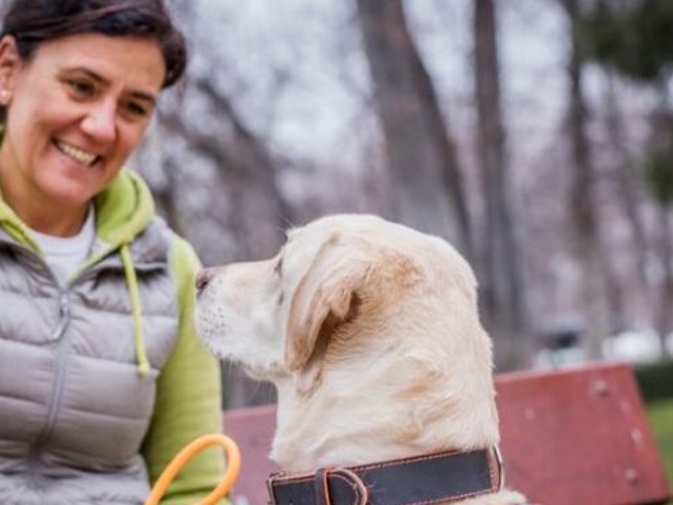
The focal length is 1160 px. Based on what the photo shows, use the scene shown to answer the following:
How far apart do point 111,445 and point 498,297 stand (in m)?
10.3

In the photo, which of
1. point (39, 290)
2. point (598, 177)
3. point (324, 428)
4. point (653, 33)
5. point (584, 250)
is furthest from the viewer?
point (598, 177)

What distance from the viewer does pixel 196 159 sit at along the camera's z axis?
1221cm

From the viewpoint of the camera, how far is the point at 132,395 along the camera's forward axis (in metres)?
2.82

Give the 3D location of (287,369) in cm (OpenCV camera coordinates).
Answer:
(-10, 25, 242)

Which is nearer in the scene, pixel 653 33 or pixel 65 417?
pixel 65 417

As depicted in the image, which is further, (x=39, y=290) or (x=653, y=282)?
(x=653, y=282)

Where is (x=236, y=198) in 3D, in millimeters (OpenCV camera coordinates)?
(-1075, -581, 12402)

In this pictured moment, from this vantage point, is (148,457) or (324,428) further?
(148,457)

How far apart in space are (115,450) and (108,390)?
0.17 meters

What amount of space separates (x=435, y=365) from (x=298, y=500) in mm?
378

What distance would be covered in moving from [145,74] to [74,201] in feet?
1.24

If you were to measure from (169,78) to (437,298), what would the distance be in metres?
1.24

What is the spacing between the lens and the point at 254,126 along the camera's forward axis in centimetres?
1332

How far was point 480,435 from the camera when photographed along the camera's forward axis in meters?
2.25

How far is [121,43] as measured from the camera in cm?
290

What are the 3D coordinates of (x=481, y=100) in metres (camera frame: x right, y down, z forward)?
(1.70, -1.77, 13.72)

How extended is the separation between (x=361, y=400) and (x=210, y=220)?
989cm

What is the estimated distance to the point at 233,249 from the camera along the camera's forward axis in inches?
461

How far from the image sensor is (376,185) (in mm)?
19010

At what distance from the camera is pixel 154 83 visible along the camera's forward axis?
9.92 ft

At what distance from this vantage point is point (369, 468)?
85.8 inches

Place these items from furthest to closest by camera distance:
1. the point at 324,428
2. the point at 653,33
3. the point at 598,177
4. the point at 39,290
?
the point at 598,177
the point at 653,33
the point at 39,290
the point at 324,428
